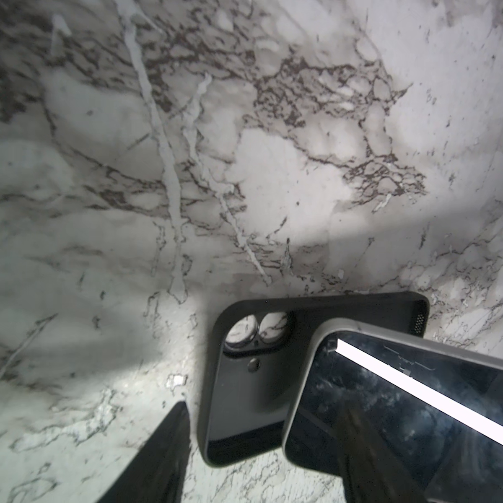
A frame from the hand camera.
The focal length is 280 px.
### gripper pushed 2 cm where it points... still short of the black phone case at (x=248, y=392)? Reply YES or NO.
YES

